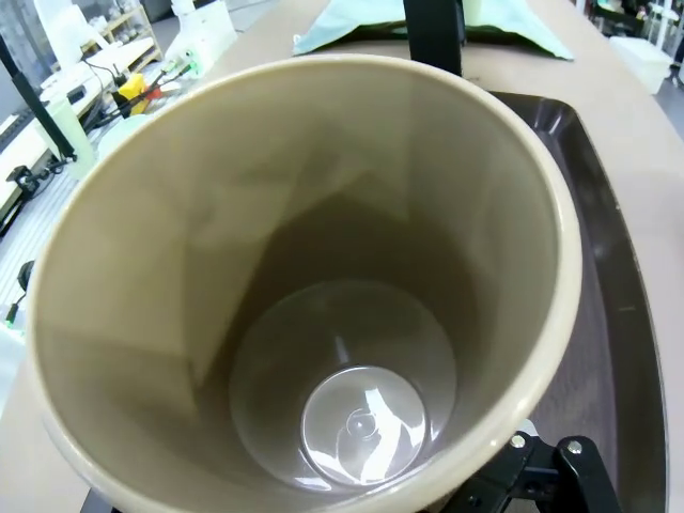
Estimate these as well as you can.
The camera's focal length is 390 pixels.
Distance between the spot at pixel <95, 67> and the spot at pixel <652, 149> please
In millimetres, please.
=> 1283 mm
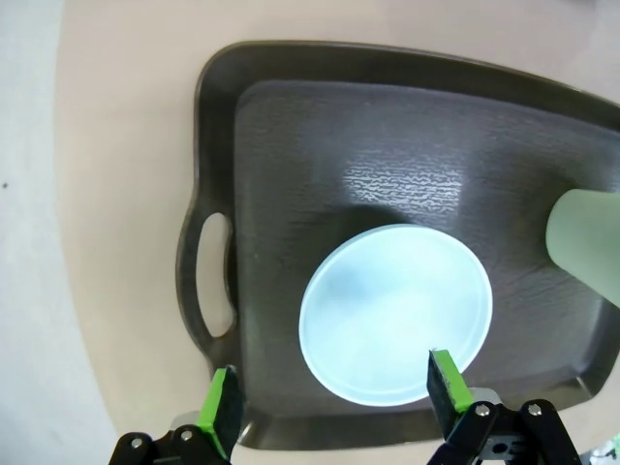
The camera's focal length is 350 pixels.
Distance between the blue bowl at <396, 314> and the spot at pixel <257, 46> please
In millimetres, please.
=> 187 mm
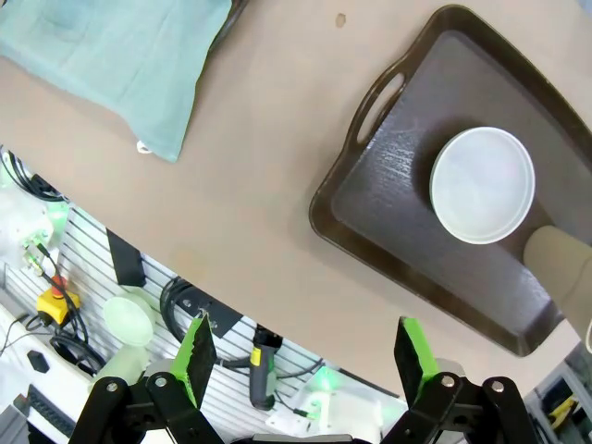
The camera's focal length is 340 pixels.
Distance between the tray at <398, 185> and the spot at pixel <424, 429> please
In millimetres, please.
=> 299 mm
